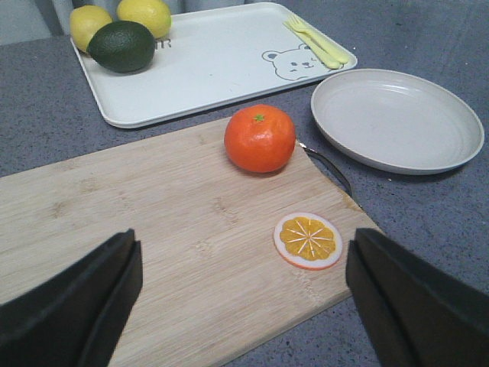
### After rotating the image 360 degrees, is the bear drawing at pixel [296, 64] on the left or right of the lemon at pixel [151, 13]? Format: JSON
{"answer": "right"}

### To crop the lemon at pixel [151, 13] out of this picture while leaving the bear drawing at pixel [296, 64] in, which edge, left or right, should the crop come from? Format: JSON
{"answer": "left"}

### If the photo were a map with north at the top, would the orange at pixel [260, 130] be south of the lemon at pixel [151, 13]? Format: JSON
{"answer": "yes"}

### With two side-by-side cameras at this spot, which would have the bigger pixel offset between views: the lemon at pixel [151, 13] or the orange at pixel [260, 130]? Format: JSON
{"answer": "the orange"}

